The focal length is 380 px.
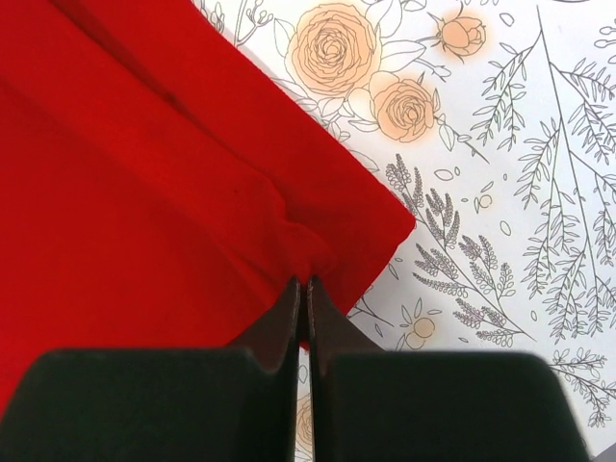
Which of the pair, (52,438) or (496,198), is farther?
(496,198)

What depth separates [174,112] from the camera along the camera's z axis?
0.541ft

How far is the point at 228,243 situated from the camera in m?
0.173

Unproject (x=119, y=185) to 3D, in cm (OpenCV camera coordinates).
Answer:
(-8.7, -2.3, 17.3)

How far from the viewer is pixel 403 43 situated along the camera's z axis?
16.4 centimetres

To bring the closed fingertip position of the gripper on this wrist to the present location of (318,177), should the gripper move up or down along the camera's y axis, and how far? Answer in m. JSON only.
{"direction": "up", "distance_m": 0.045}

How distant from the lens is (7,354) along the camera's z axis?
184mm

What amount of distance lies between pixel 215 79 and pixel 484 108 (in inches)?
4.73

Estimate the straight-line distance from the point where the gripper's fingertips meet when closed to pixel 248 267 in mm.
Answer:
38

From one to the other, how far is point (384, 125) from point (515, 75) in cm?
6.2

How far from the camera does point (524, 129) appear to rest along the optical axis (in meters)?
0.170

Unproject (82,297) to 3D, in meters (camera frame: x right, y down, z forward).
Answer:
(-0.109, 0.030, 0.181)

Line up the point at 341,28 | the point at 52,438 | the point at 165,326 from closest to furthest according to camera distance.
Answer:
the point at 52,438 → the point at 341,28 → the point at 165,326

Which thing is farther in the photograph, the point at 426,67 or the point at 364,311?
the point at 364,311

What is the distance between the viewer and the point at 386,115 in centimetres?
17.0

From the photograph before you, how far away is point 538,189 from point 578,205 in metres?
0.021

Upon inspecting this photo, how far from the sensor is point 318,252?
6.54 inches

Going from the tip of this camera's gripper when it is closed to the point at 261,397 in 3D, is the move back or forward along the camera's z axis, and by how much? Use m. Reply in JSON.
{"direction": "back", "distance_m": 0.104}

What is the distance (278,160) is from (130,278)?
0.297 ft

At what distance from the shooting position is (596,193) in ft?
0.574

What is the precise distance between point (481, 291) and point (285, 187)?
108mm

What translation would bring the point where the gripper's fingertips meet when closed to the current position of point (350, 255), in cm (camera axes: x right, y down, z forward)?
(2.1, -1.0, 2.7)

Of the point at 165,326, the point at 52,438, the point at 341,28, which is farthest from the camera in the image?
the point at 165,326

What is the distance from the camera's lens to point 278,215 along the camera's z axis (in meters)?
0.167

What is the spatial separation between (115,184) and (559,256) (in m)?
0.212

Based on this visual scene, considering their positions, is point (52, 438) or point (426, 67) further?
point (426, 67)

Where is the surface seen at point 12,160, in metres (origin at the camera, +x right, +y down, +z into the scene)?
(-0.134, -0.034, 0.169)
